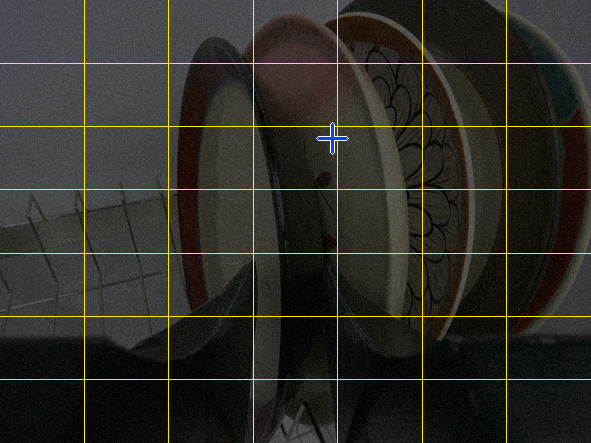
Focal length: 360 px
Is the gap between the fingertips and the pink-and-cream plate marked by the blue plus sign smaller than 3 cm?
No
